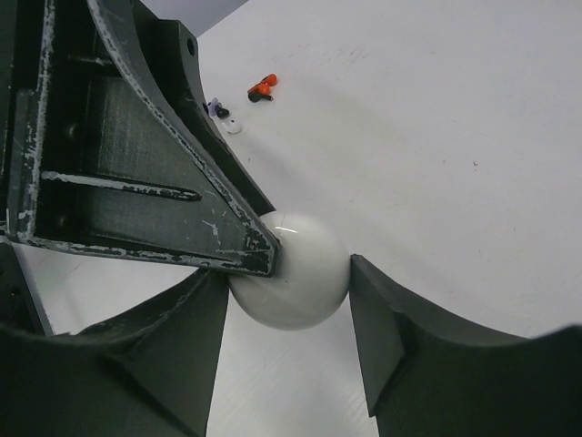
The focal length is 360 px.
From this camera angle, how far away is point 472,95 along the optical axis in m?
0.377

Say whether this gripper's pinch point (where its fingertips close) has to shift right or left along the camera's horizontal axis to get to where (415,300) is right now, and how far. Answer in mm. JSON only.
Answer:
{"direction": "right", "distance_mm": 35}

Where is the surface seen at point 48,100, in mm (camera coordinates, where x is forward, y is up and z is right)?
(107, 37, -75)

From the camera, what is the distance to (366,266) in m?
0.132

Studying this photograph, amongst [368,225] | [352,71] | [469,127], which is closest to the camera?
[368,225]

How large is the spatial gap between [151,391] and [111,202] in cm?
7.4

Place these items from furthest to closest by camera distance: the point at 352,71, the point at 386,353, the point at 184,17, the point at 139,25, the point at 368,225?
the point at 184,17 → the point at 352,71 → the point at 368,225 → the point at 139,25 → the point at 386,353

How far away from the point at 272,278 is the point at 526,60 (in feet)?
1.362

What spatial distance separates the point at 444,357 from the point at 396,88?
1.322 ft

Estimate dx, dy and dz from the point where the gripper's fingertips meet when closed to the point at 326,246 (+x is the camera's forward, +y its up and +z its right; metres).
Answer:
(-0.019, 0.008, 0.014)

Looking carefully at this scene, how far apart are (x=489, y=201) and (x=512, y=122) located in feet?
0.323

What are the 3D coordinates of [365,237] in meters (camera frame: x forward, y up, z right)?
(0.323, -0.015, 0.066)

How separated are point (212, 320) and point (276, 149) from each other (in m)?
0.310

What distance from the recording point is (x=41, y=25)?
10.6 cm

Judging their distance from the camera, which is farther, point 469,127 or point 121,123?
point 469,127

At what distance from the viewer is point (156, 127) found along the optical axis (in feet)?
0.384

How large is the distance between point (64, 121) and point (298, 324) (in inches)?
4.19

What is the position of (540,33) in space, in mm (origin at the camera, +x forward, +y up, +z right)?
(399, 213, 282)

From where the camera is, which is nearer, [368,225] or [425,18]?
[368,225]

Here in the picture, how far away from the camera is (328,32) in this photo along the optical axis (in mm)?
498

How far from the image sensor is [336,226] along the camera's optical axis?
336 mm

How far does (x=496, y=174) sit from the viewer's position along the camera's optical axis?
0.323 metres

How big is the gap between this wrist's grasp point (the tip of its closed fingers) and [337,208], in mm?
204

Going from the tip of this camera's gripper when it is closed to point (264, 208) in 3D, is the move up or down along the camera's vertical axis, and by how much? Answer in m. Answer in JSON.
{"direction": "up", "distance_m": 0.023}

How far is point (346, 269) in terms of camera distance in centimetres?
13.5

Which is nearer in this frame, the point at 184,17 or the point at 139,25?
the point at 139,25

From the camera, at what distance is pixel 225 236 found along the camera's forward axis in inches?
4.66
